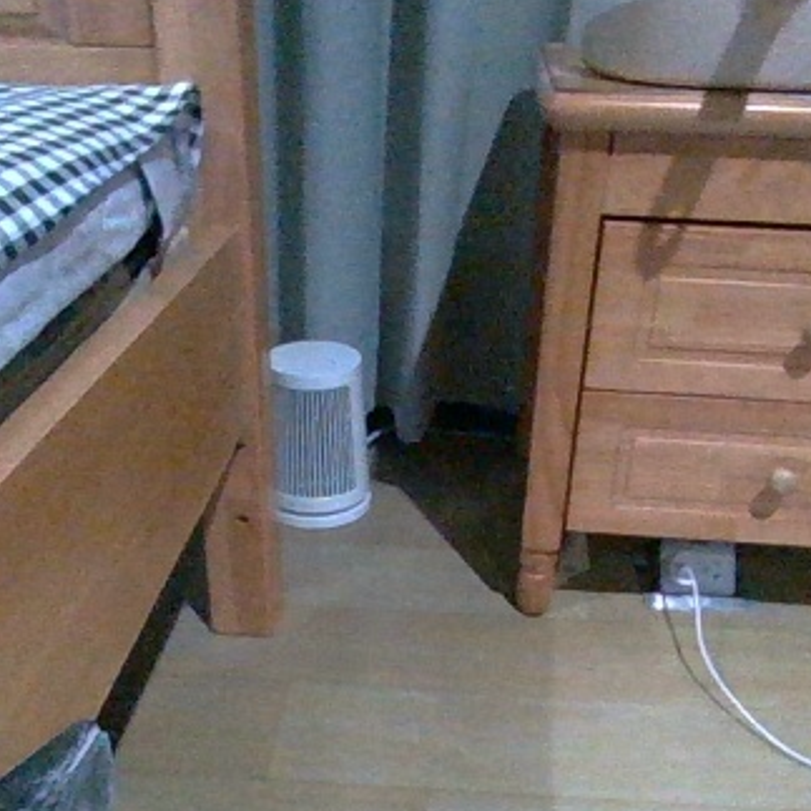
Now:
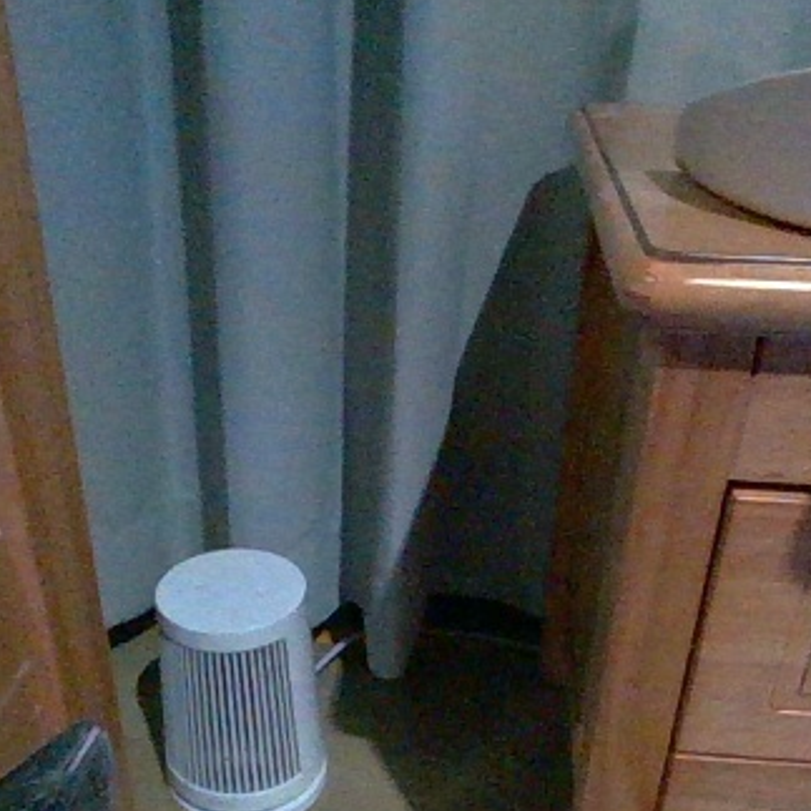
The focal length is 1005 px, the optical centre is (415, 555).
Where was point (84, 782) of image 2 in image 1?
on the gripper
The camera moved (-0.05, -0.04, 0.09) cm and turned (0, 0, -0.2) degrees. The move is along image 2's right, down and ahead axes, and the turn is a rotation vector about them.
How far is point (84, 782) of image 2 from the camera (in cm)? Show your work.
In image 1: it moves with the camera, so can't triangulate
Depth ≈ 9.5 cm
